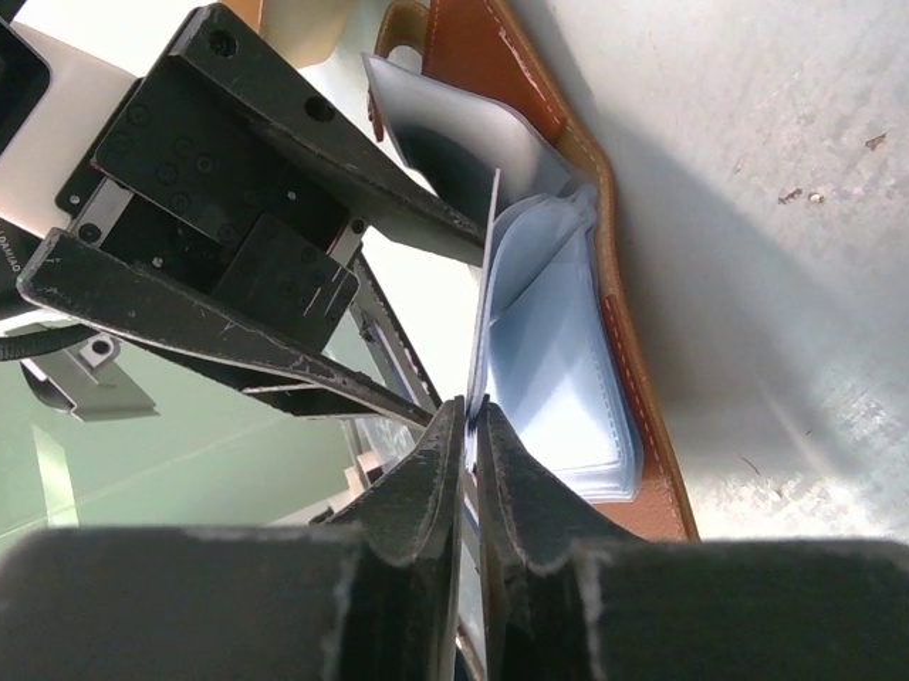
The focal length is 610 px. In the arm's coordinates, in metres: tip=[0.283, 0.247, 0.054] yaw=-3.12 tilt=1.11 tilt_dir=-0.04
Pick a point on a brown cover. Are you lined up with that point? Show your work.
Brown cover: pixel (465, 34)
Going straight down, the gripper lands at: (533, 384)
Offset right in the picture ≈ -0.070 m
Offset up in the picture ≈ 0.058 m
Picture right, in the arm's axes = (cos(yaw), sin(yaw)) = (cos(-3.12), sin(-3.12)) = (-1.000, -0.022)
Picture up, in the arm's axes = (-sin(yaw), cos(yaw)) = (0.022, -1.000)
Move = offset right × picture right + offset up × picture up = -0.070 × (-1.000, -0.022) + 0.058 × (0.022, -1.000) = (0.071, -0.056) m
New position = tip + move = (0.283, 0.247) + (0.071, -0.056) = (0.354, 0.191) m
Length of the move = √(0.071² + (-0.056)²) = 0.090 m
Lined up (within 0.02 m)? 0.090 ≥ 0.02, so no
